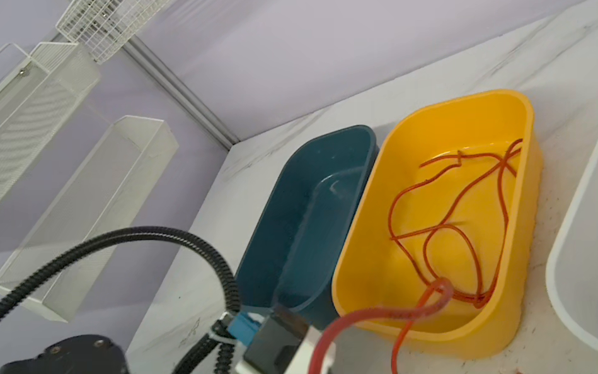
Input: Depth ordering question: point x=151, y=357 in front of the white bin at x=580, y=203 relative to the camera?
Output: no
